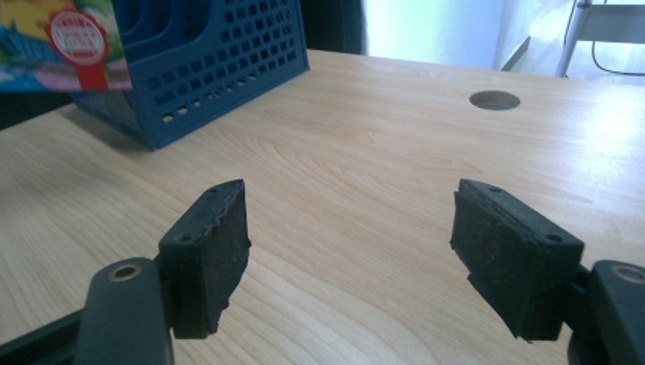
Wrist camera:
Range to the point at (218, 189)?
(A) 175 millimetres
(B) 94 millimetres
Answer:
B
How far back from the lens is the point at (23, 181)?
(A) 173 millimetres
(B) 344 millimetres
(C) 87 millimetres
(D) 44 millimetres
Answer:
B
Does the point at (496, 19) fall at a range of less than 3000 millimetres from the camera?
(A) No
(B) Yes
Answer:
B
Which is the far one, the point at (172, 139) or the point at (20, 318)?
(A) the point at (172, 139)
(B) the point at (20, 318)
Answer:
A
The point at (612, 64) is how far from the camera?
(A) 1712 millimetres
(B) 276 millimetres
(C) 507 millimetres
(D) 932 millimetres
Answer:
A
